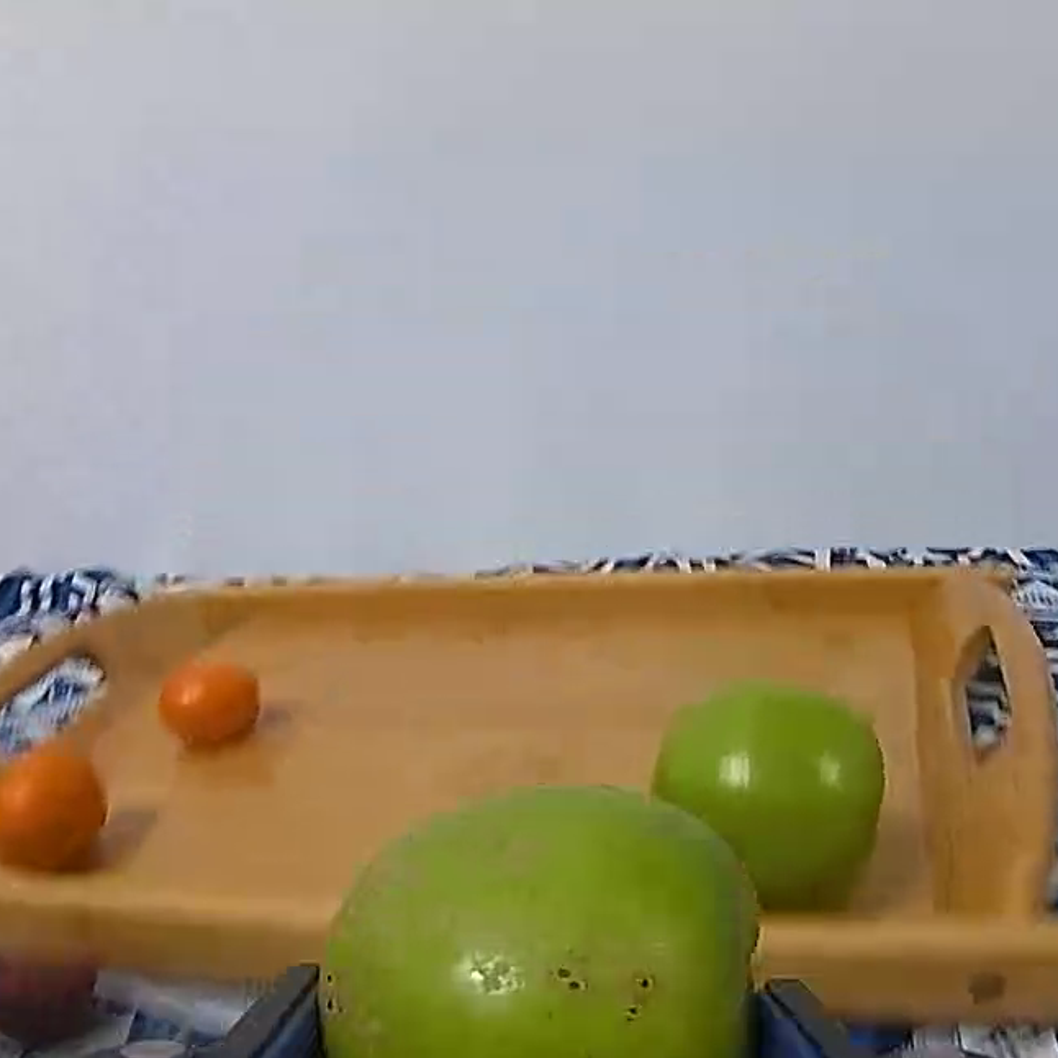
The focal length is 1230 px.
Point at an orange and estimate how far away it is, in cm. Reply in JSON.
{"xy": [48, 804], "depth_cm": 33.5}
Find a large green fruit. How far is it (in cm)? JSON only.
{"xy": [539, 968], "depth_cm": 11.6}
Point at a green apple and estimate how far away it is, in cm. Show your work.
Position in the image: (775, 768)
Endpoints: (704, 699), (864, 864)
Apparent span = √((864 - 704)² + (864 - 699)²) = 230 px
Physical span ≈ 5.3 cm
Distance = focal length × physical span / apparent span = 1230 × 5.3 / 230 = 28.3 cm
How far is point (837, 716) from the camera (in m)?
0.28
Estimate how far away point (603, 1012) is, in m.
0.12
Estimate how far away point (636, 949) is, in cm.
11.9
